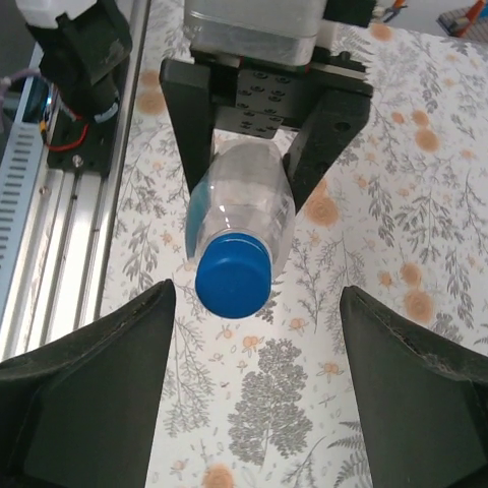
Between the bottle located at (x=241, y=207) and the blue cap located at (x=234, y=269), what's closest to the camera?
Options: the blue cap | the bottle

the blue cap

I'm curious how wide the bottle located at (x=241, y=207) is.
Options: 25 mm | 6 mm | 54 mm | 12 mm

54 mm

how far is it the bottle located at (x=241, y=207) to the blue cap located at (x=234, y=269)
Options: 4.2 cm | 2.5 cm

4.2 cm

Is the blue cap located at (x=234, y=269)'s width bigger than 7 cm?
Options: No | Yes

No

